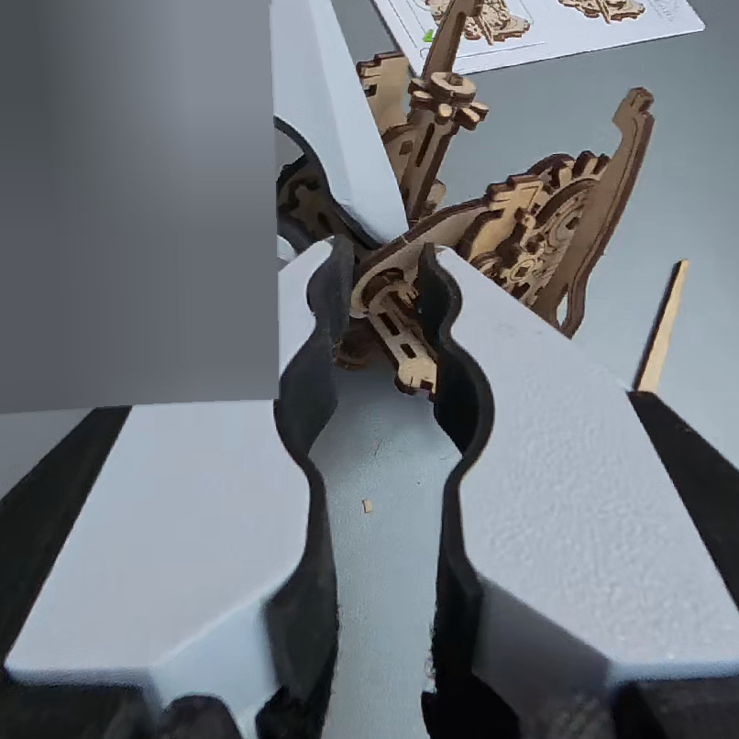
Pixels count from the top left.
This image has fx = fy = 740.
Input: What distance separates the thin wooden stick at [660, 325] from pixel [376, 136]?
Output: 0.126 meters
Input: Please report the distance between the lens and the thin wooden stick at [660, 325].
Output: 0.230 meters
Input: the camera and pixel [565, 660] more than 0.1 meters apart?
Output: no
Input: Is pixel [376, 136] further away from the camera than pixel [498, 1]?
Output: no
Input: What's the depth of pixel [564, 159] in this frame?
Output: 0.148 meters
